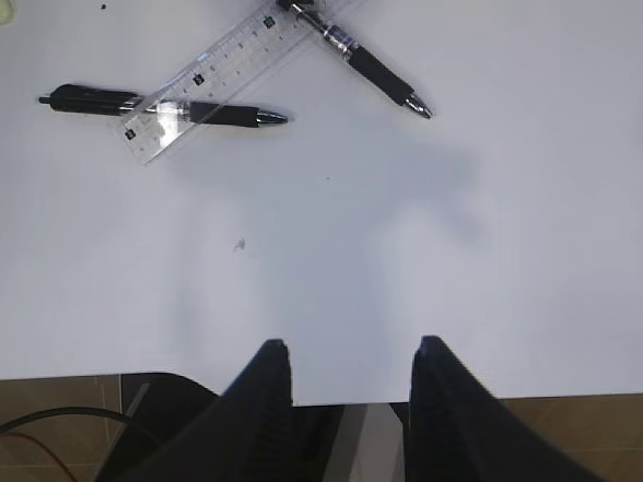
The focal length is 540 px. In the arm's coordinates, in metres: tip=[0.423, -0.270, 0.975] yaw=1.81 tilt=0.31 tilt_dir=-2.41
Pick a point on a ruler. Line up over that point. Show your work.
Ruler: at (244, 57)
Where the gripper would land: (388, 236)
Offset right in the image ≈ -0.079 m
Offset up in the image ≈ 0.098 m
Image right, in the arm's axes = (cos(yaw), sin(yaw)) = (cos(1.81), sin(1.81)) = (-0.237, 0.972)
Image up, in the arm's axes = (-sin(yaw), cos(yaw)) = (-0.972, -0.237)
Move = offset right · image right + offset up · image up = -0.079 · (-0.237, 0.972) + 0.098 · (-0.972, -0.237) = (-0.077, -0.100) m
Target = tip + move = (0.423, -0.270) + (-0.077, -0.100) = (0.346, -0.370) m
Length of the move = √((-0.077)² + (-0.100)²) = 0.126 m
Already lined up (within 0.02 m)? 0.126 ≥ 0.02, so no
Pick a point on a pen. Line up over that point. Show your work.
Pen: at (341, 43)
Where the gripper would land: (388, 236)
Offset right in the image ≈ -0.026 m
Offset up in the image ≈ 0.104 m
Image right, in the arm's axes = (cos(yaw), sin(yaw)) = (cos(1.81), sin(1.81)) = (-0.237, 0.972)
Image up, in the arm's axes = (-sin(yaw), cos(yaw)) = (-0.972, -0.237)
Move = offset right · image right + offset up · image up = -0.026 · (-0.237, 0.972) + 0.104 · (-0.972, -0.237) = (-0.095, -0.050) m
Target = tip + move = (0.423, -0.270) + (-0.095, -0.050) = (0.328, -0.320) m
Length of the move = √((-0.095)² + (-0.050)²) = 0.107 m
Already lined up (within 0.02 m)? 0.107 ≥ 0.02, so no
